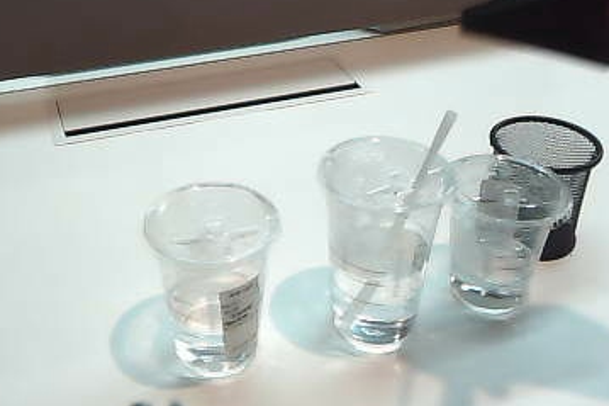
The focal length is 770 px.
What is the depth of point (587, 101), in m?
0.943
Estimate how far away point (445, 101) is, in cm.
95.0
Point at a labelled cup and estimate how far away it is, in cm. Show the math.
Location: (211, 233)
Opposite edges: (212, 184), (212, 376)
Apparent span = 376 - 184 = 192 px
True span ≈ 14.2 cm
Distance = focal length · true span / apparent span = 770 · 14.2 / 192 = 56.9 cm
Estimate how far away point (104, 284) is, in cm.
66.8
